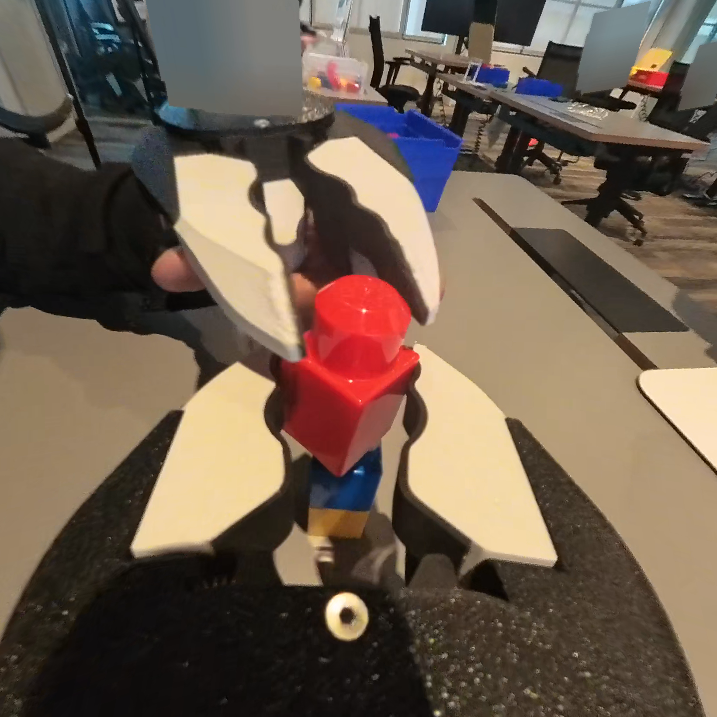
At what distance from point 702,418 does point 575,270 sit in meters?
0.250

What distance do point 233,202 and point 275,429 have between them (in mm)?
71

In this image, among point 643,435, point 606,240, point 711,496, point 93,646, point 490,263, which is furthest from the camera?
point 606,240

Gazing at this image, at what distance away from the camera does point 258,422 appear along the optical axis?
0.284 ft

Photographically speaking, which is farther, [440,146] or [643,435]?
[440,146]

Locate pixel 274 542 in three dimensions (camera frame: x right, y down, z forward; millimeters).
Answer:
(-18, 40, 74)

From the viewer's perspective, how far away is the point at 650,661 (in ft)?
0.158

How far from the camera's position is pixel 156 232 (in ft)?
0.749

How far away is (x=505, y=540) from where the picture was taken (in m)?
0.062

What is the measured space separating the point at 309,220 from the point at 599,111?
3245 mm

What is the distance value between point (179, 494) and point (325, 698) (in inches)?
1.70

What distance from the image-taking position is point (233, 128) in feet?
0.443

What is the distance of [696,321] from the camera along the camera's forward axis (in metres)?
0.430

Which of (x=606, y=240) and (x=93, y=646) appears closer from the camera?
(x=93, y=646)

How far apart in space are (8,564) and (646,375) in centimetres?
48.5

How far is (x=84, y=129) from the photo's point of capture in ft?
4.650

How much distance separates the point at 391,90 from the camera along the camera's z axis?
374.5cm

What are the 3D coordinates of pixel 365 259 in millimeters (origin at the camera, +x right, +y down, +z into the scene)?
(2, -35, 127)

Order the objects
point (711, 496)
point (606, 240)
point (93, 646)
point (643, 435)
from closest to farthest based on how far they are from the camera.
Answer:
1. point (93, 646)
2. point (711, 496)
3. point (643, 435)
4. point (606, 240)

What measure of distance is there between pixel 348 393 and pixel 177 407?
200 mm

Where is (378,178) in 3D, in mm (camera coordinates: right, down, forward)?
(6, -63, 126)

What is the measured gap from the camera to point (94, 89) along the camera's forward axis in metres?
3.552
